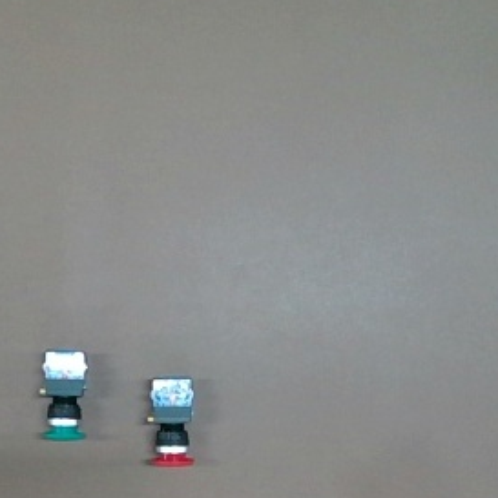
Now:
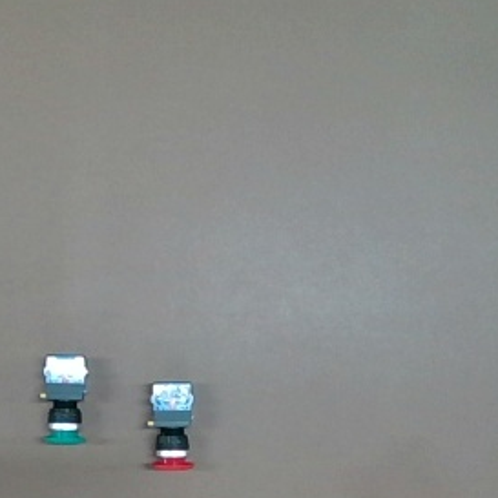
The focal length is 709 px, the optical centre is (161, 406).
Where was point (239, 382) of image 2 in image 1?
[240, 377]
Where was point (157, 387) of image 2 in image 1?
[157, 383]
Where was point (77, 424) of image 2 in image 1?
[77, 419]
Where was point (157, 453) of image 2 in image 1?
[157, 449]
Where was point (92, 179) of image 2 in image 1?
[91, 173]
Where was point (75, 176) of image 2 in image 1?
[74, 170]
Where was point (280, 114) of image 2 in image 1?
[280, 107]
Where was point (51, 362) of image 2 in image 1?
[51, 357]
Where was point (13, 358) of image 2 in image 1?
[12, 354]
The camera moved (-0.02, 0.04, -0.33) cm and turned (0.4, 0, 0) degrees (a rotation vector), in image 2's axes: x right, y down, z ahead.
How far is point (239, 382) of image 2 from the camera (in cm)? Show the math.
In image 1: (240, 377)
Lens distortion: small
With the camera's turn undone = (240, 377) rotated by (-0.4, 0, 0) degrees = (240, 382)
Disparity in x = 240 - 239 = 1 px, too small to triangulate
Estimated depth ≈ 63.4 cm
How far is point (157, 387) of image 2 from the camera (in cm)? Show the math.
In image 1: (157, 383)
Lens distortion: small
With the camera's turn undone = (157, 383) rotated by (-0.4, 0, 0) degrees = (157, 388)
Disparity in y = 388 - 387 = 1 px, too small to triangulate
Estimated depth ≈ 61.6 cm
